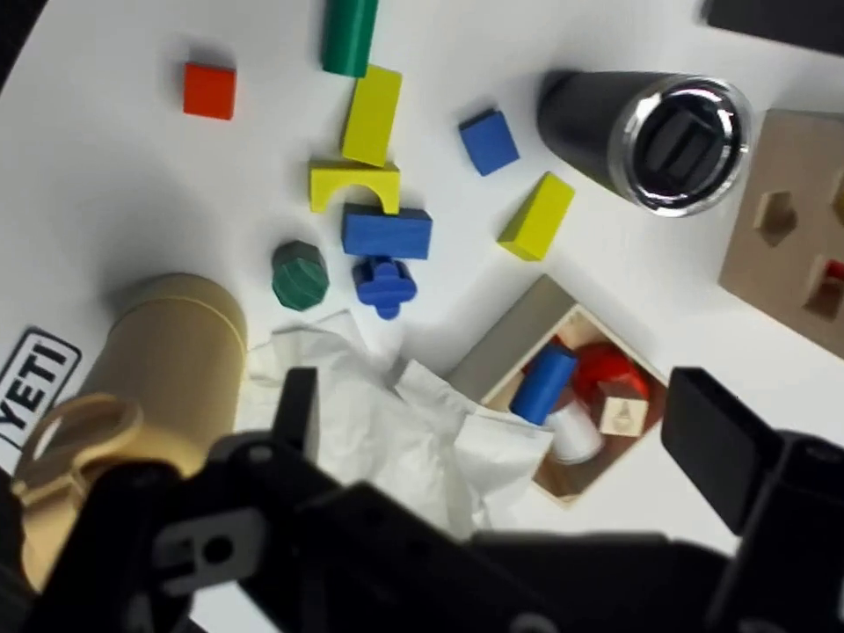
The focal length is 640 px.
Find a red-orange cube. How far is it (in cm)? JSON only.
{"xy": [209, 90], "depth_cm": 40.8}
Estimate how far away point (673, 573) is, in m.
0.089
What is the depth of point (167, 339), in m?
0.387
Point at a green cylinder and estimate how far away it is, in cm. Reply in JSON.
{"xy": [350, 36], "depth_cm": 40.7}
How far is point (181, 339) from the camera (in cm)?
39.1
